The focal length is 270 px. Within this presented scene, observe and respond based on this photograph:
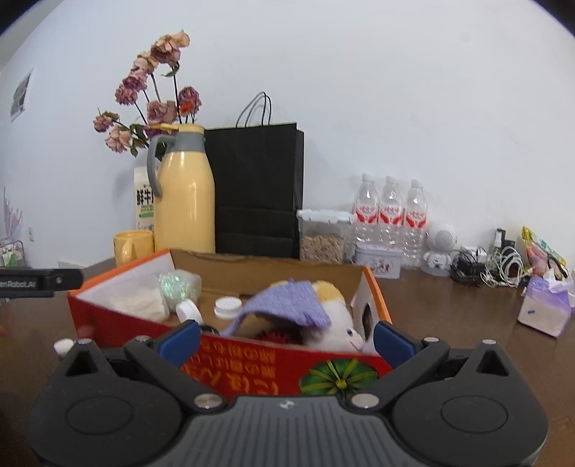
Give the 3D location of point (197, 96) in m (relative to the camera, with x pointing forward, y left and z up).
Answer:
(0.508, 0.208, 0.375)

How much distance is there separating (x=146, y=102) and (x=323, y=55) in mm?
604

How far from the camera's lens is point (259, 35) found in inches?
23.13

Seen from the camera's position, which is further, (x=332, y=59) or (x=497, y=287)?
(x=332, y=59)

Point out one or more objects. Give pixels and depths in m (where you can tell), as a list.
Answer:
- small tin [377, 260]: 0.556 m
- purple knitted cloth [288, 302]: 0.262 m
- brown worktop [449, 309]: 0.403 m
- black paper bag [257, 190]: 0.603 m
- clear food container [323, 234]
- milk carton [143, 205]: 0.600 m

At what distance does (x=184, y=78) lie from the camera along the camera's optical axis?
66.8 cm

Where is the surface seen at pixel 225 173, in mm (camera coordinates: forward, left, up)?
(617, 154, 210)

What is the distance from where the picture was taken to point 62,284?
0.169m

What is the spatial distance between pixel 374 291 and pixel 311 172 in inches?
18.28

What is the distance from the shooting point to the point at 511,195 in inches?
21.70

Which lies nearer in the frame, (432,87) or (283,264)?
(283,264)

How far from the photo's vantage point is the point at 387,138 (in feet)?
1.987

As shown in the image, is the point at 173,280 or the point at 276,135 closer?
the point at 173,280

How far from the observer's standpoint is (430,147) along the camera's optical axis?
58.4cm

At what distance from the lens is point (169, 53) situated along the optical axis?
38.0 cm

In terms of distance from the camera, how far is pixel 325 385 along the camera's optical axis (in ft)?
0.600

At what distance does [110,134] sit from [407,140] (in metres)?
0.759

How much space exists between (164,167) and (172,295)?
307 mm
